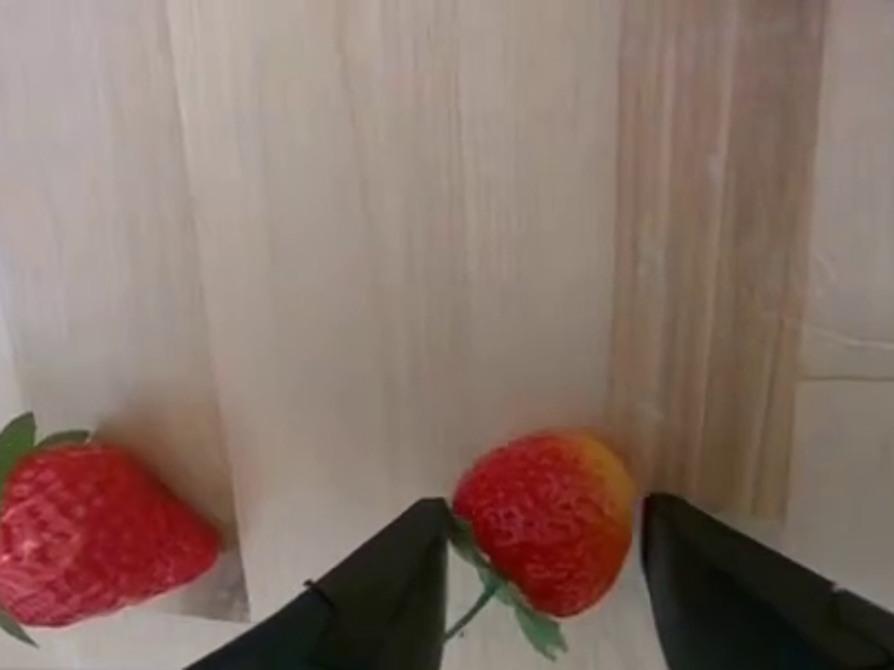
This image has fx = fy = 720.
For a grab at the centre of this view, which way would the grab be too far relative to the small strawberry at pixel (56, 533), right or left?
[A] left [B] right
B
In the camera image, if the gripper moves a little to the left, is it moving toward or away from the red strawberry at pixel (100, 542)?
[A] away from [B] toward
B
